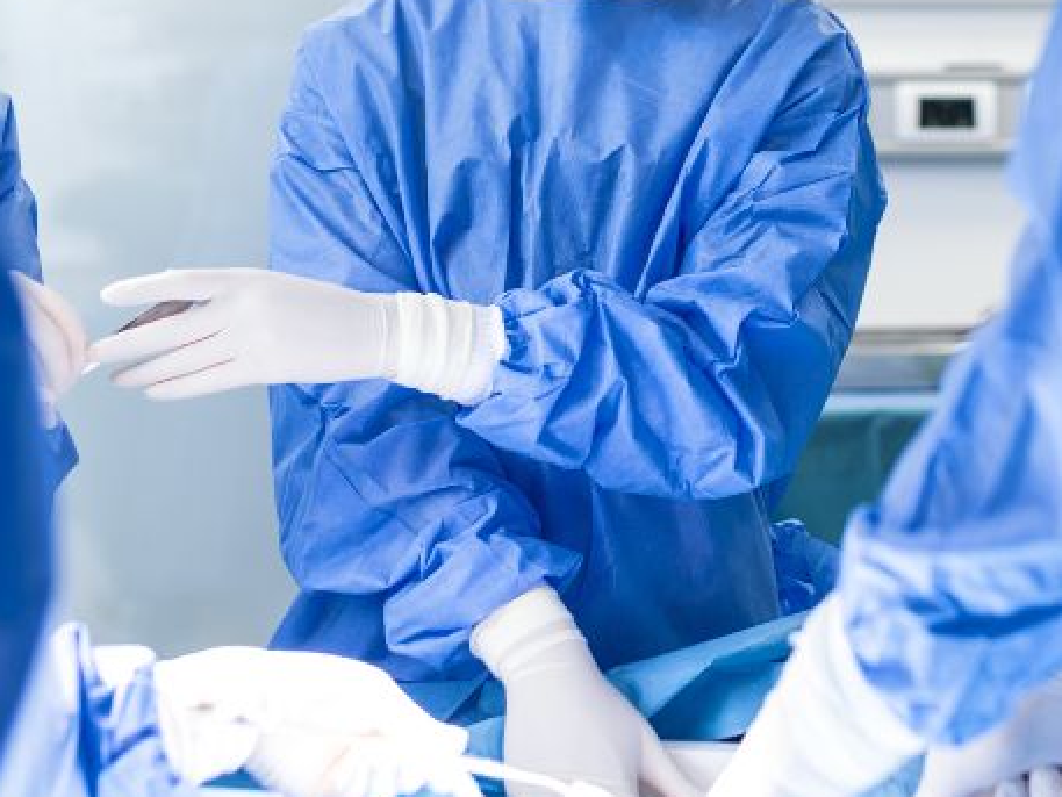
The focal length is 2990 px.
Input: What does the white latex glove near (296,338) measure lengthwise (m)?
Output: It measures roughly 0.28 meters.
